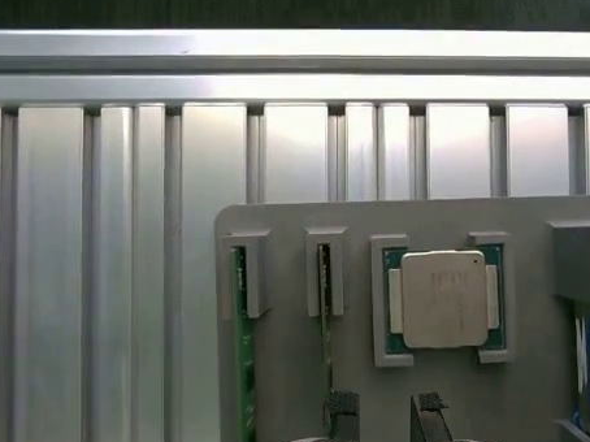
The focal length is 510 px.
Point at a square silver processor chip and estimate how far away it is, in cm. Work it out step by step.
Pixel: (443, 282)
Edge pixels: (444, 251), (444, 347)
Span in the image = 347 - 251 = 96 px
Physical span: about 4.3 cm
Distance = focal length * physical span / span in the image = 510 * 4.3 / 96 = 22.8 cm
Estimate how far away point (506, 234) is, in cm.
23.4
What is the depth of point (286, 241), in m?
0.24
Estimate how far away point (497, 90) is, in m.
0.26
